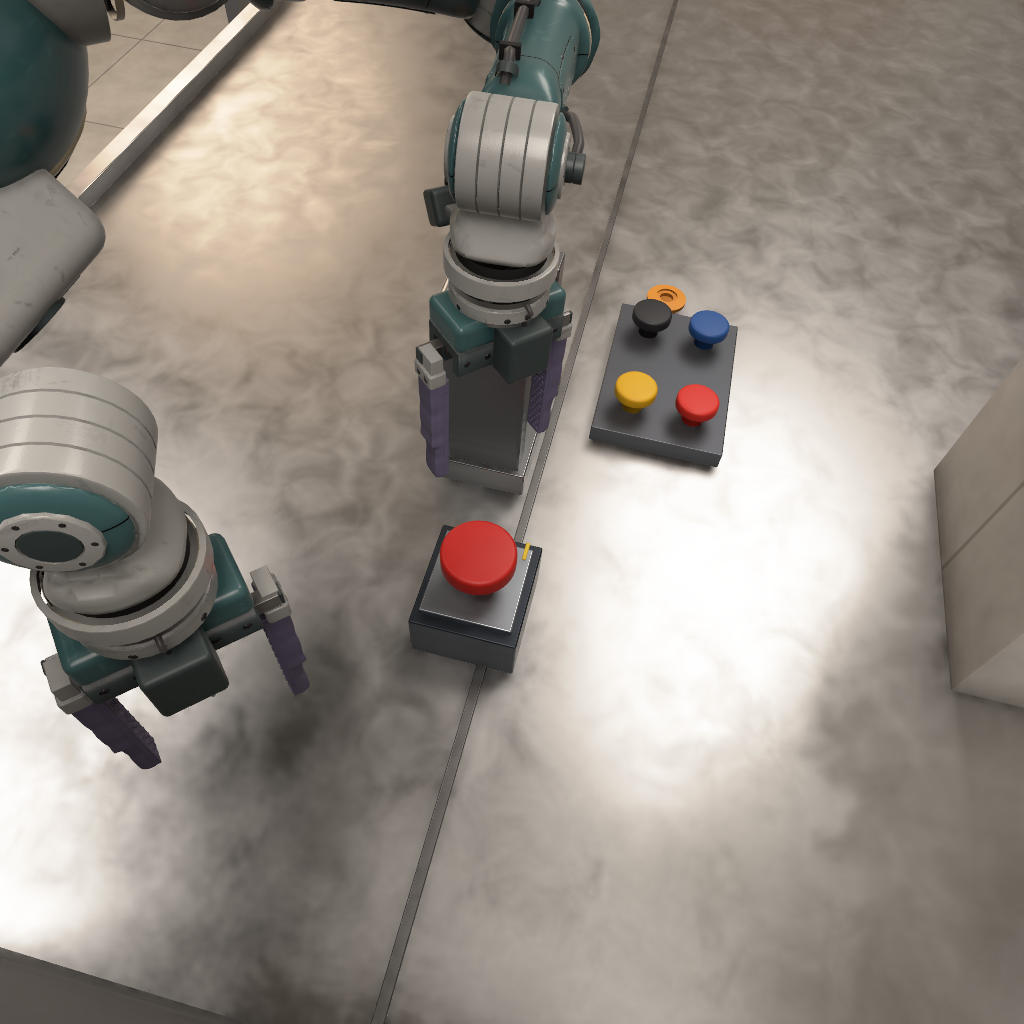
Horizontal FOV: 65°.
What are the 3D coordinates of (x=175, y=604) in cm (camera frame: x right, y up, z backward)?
(-13.5, -3.7, -32.1)

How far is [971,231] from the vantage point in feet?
3.93

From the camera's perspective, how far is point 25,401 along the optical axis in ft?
0.87

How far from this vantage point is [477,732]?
718 mm

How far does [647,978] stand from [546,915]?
0.09 metres

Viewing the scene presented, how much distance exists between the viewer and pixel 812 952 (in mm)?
630

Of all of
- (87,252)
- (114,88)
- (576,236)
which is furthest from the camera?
(114,88)

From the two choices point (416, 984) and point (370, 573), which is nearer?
point (416, 984)

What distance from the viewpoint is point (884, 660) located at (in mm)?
780

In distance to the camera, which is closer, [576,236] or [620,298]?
[620,298]

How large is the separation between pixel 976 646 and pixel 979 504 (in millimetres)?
148

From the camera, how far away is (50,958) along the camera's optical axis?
601mm

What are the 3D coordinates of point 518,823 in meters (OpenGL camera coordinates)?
(0.005, -0.263, -0.674)

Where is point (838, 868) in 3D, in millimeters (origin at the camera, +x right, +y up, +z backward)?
(273, -298, -667)

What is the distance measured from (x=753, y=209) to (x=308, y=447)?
76.8 cm

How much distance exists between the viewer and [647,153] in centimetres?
127.3

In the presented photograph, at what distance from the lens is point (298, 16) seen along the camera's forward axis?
147.5cm

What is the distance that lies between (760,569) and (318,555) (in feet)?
1.50

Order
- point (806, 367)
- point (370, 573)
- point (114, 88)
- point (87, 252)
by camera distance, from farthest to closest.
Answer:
point (114, 88) → point (806, 367) → point (370, 573) → point (87, 252)

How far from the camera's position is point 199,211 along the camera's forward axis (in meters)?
1.13

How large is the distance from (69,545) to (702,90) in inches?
56.62

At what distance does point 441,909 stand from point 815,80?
1.49 meters

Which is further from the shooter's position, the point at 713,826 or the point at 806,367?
the point at 806,367
